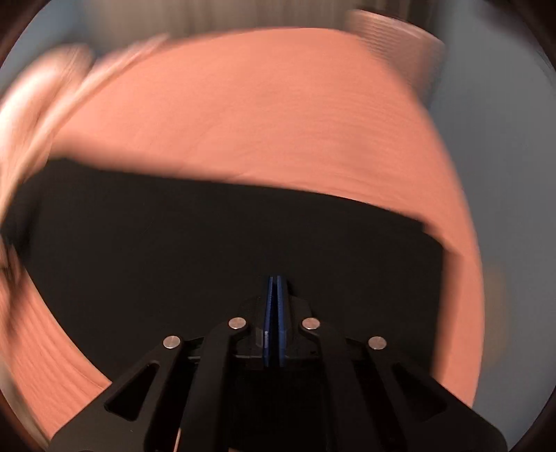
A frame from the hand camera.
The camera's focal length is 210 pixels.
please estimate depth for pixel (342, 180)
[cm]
About 21.6 centimeters.
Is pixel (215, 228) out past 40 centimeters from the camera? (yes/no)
No.
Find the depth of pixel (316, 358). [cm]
About 6.6 centimeters.
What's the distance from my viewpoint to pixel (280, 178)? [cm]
About 21.9 centimeters.
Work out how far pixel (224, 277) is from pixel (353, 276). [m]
About 0.104 meters.
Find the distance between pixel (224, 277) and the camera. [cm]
About 16.4 centimeters.
